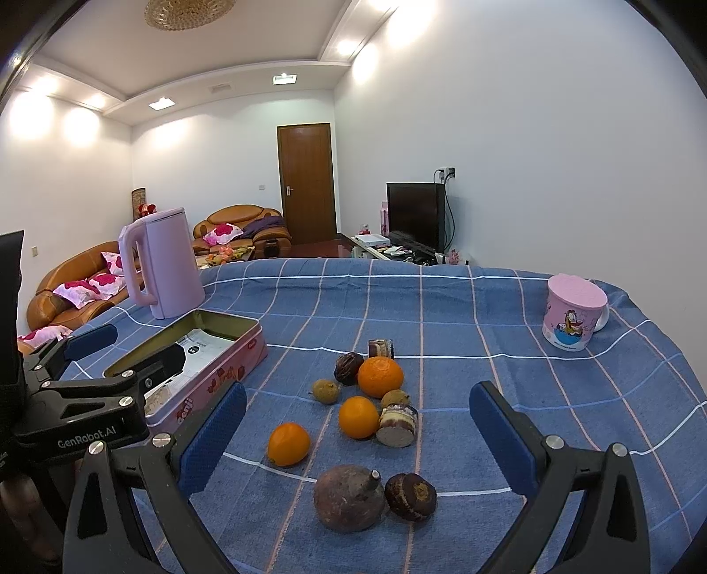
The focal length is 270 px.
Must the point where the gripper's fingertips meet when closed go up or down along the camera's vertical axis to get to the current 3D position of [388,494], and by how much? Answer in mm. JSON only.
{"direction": "down", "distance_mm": 91}

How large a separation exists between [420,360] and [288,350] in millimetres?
175

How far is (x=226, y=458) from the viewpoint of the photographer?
19.5 cm

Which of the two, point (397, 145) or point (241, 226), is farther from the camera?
point (241, 226)

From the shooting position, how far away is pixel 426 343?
357mm

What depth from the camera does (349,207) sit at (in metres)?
3.836

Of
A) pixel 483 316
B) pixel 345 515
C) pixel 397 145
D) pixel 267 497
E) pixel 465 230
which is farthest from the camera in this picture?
pixel 397 145

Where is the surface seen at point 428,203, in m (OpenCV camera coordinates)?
(0.463, -0.650, 1.628)

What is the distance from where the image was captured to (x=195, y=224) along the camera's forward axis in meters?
3.670

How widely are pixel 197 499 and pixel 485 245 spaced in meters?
1.591

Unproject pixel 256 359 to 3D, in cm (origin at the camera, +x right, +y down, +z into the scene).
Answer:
(-12.8, 7.1, 32.7)

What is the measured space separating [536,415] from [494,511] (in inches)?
4.66

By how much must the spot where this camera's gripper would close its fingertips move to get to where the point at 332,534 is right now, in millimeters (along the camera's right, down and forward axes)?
(-18, 125, 9)

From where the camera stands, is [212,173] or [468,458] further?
[212,173]

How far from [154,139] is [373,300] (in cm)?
492.3

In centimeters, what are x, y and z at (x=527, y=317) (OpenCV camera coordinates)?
(28.4, 2.2, 38.9)

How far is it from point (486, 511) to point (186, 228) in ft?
2.120

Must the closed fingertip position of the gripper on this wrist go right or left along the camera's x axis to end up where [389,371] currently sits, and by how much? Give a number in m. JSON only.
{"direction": "right", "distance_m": 0.032}

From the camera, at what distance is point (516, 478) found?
0.195 feet

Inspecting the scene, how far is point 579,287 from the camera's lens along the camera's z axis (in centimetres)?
30.3

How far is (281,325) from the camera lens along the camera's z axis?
1.397 ft

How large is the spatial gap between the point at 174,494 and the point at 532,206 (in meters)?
1.380

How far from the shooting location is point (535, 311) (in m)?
0.387

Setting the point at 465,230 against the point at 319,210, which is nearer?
the point at 465,230

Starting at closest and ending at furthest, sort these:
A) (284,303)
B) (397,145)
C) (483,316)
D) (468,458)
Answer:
(468,458), (483,316), (284,303), (397,145)

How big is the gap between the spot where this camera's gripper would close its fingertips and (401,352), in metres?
0.225

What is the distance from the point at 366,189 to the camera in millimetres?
3030
